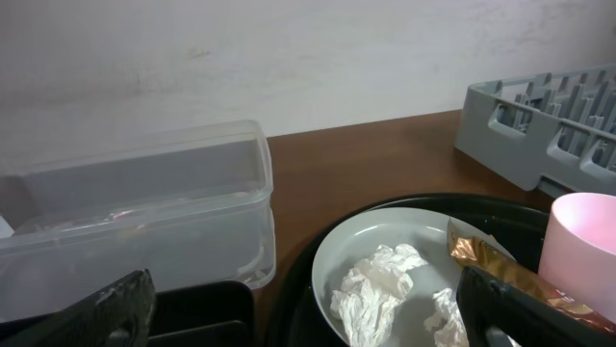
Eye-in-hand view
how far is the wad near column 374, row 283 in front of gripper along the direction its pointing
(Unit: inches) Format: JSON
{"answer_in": 4.9}
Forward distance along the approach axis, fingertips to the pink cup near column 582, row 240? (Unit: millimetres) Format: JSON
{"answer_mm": 101}
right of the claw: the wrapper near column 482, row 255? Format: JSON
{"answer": true}
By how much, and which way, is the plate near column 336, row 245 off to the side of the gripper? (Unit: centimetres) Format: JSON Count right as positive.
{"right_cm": 3.0}
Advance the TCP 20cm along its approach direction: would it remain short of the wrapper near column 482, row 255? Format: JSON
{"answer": false}
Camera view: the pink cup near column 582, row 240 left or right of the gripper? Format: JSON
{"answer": "right"}
